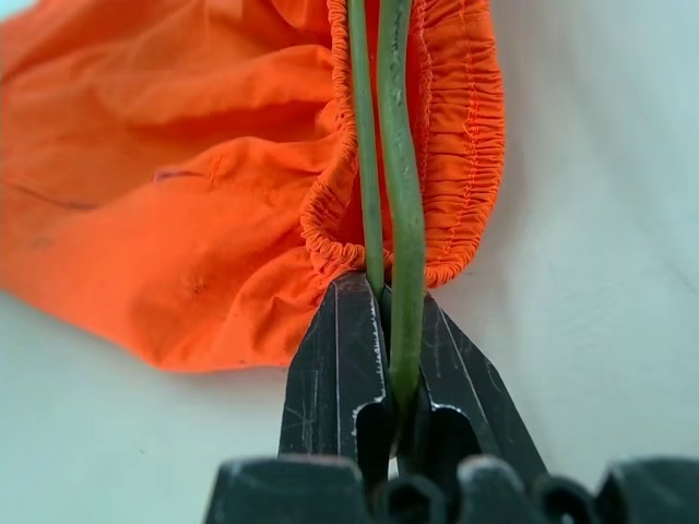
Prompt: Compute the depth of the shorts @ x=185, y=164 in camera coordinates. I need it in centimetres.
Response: Approximately 15cm.

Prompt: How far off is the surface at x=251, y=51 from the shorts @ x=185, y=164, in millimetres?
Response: Looks like 49mm.

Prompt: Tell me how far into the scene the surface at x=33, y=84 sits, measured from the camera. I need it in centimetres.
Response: Somewhere near 19cm.

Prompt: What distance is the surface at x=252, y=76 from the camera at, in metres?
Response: That's 0.14m.

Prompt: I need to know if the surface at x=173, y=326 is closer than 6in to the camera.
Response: yes

